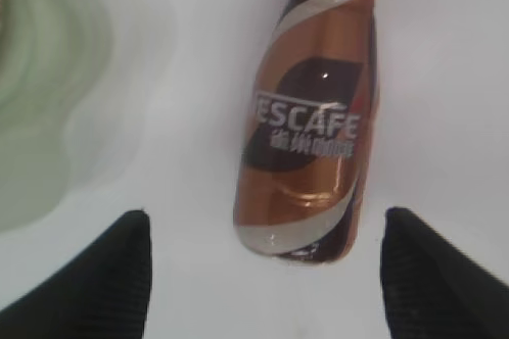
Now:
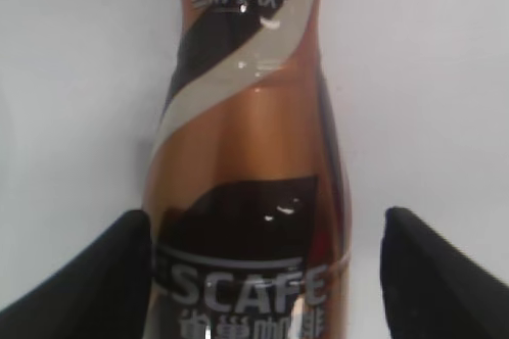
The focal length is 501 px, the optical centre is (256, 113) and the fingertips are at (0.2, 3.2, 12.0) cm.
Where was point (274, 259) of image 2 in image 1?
[330, 103]
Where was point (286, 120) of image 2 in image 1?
[349, 30]
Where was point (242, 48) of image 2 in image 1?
out of view
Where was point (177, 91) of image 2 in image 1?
[288, 11]
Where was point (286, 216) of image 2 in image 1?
[340, 80]
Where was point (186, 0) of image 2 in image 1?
out of view
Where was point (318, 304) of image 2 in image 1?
[351, 139]
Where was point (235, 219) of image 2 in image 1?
[312, 77]
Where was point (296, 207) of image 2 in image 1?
[347, 77]
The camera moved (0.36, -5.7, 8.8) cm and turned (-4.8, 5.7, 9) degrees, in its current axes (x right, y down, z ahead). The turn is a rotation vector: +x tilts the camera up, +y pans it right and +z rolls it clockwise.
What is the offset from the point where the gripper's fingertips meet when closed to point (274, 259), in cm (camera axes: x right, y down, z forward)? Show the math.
Match in image 1: (330, 103)
Lens distortion: small
Without the rotation = (330, 103) rotated by (4.8, -5.7, -9) degrees = (274, 54)
Parallax in y = 54 − 259 = -205 px
Pixels from centre = 54 − 113 = -59 px
Depth = (focal length × move down − pixels from centre × move ahead) / parallax = (501 × (-5.7) − (-59) × 8.8) / (-205) = (-2855.7 − (-519.2)) / (-205) = -2336.5 / (-205) = 11.4 cm
Right of the camera = (x − centre x) × depth / focal length = (274 − 256) × 11.4 / 501 = 0.4 cm
Down from the camera = (y − centre y) × depth / focal length = (259 − 113) × 11.4 / 501 = 3.3 cm
From the fingertips = (right, down, depth) − fingertips = (0.4, 3.3, 11.4) − (0.2, 3.2, 12.0) = (0.2, 0.1, -0.6) cm
Between the fingers? yes
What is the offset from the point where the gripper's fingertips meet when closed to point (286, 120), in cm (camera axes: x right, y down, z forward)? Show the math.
Match in image 1: (349, 30)
Lens distortion: small
Without the rotation = (349, 30) rotated by (4.8, -5.7, -9) degrees = (282, -22)
Parallax in y = -22 − 120 = -142 px
Pixels from centre = -22 − 113 = -135 px
Depth = (focal length × move down − pixels from centre × move ahead) / parallax = (501 × (-5.7) − (-135) × 8.8) / (-142) = (-2855.7 − (-1188)) / (-142) = -1667.7 / (-142) = 11.7 cm
Right of the camera = (x − centre x) × depth / focal length = (286 − 256) × 11.7 / 501 = 0.7 cm
Down from the camera = (y − centre y) × depth / focal length = (120 − 113) × 11.7 / 501 = 0.2 cm
From the fingertips = (right, down, depth) − fingertips = (0.7, 0.2, 11.7) − (0.2, 3.2, 12.0) = (0.5, -3.0, -0.3) cm
Between the fingers? no
